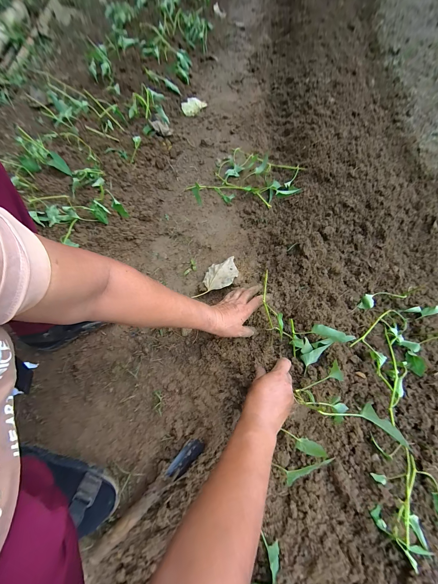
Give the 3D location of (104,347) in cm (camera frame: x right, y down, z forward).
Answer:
(-27.8, 13.4, 54.6)

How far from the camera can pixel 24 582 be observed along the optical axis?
0.533 ft

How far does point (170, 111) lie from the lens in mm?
889

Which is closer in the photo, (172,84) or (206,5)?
(172,84)

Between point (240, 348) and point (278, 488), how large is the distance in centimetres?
25.6

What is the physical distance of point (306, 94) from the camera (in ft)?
2.70

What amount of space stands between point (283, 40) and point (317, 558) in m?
1.81

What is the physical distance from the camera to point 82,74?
3.529 feet

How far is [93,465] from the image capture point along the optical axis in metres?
0.43

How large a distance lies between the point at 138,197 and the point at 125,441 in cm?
66.3

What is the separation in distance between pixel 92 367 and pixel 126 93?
42.43 inches

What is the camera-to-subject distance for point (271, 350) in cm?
50.2

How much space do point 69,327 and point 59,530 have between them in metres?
0.40

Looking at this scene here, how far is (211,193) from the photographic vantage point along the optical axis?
715mm

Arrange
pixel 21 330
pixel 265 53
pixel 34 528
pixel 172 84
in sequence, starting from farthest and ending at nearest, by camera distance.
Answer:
1. pixel 265 53
2. pixel 172 84
3. pixel 21 330
4. pixel 34 528

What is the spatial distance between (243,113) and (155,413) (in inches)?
41.22

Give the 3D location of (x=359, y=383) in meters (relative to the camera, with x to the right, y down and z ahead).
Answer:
(0.287, 0.188, 0.460)

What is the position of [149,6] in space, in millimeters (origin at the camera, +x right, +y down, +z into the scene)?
(-358, -1461, 1153)

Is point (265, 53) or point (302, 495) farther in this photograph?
point (265, 53)

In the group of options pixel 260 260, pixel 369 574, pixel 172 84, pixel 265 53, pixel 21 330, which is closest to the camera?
pixel 369 574

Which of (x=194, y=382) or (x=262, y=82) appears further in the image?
(x=262, y=82)

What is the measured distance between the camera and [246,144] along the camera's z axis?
802 millimetres

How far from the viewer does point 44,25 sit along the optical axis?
4.126 feet
